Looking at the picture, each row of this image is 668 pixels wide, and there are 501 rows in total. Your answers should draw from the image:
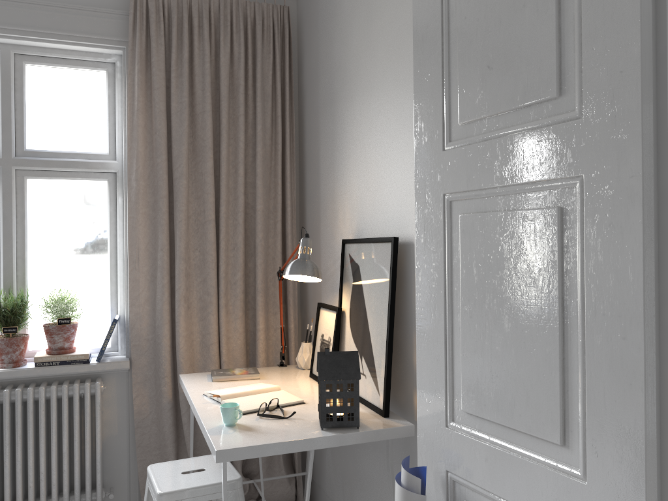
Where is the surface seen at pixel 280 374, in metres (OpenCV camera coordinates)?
(-0.25, 0.58, 2.66)

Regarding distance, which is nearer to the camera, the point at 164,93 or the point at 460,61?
the point at 460,61

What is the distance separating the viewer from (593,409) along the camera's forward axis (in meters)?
1.12

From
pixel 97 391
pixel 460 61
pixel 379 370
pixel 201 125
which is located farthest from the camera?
pixel 201 125

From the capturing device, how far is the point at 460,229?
57.0 inches

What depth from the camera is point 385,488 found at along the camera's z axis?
2182mm

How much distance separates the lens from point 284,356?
2834 millimetres

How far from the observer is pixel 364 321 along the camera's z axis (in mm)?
2185

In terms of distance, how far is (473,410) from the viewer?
1411mm

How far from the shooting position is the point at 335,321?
238cm

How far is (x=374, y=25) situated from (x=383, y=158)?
1.74 feet

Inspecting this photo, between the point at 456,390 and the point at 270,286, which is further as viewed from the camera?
the point at 270,286

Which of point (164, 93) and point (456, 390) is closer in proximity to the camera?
point (456, 390)

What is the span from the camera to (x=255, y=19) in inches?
119

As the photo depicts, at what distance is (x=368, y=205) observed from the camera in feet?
7.54

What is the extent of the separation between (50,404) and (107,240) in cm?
83

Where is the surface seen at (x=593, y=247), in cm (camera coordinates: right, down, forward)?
(50, 0, 112)

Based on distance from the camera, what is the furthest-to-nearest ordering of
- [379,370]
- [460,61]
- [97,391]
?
[97,391], [379,370], [460,61]

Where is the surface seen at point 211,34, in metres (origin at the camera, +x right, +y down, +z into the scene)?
(-0.62, -1.09, 2.94)

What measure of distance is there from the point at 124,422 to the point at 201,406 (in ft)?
3.15

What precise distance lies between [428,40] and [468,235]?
55 cm

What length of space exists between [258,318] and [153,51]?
140cm

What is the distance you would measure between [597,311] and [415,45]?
88 centimetres
